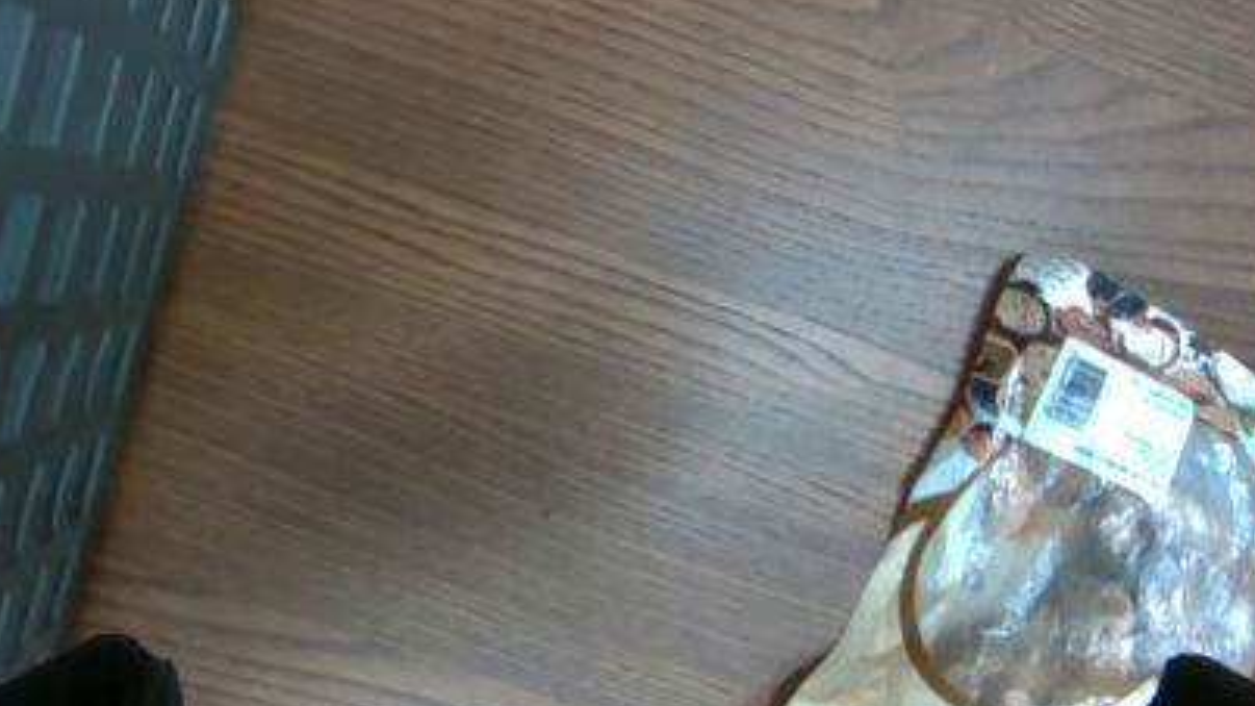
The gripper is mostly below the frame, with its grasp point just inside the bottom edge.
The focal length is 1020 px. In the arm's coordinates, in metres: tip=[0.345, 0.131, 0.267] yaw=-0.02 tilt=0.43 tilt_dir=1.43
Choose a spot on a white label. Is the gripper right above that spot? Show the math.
White label: pixel (1109, 420)
Where the gripper would land: (608, 410)
Offset right in the picture ≈ 0.172 m
Offset up in the picture ≈ 0.000 m
Picture right, in the arm's axes = (cos(yaw), sin(yaw)) = (cos(-0.02), sin(-0.02)) = (1.000, -0.020)
Picture up, in the arm's axes = (-sin(yaw), cos(yaw)) = (0.020, 1.000)
Move = offset right * picture right + offset up * picture up = 0.172 * (1.000, -0.020) + 0.000 * (0.020, 1.000) = (0.172, -0.003) m
Target = tip + move = (0.345, 0.131) + (0.172, -0.003) = (0.517, 0.128) m
Distance to move = sqrt(0.172^2 + (-0.003)^2) = 0.172 m
Lined up (within 0.02 m)? 0.172 >= 0.02, so no
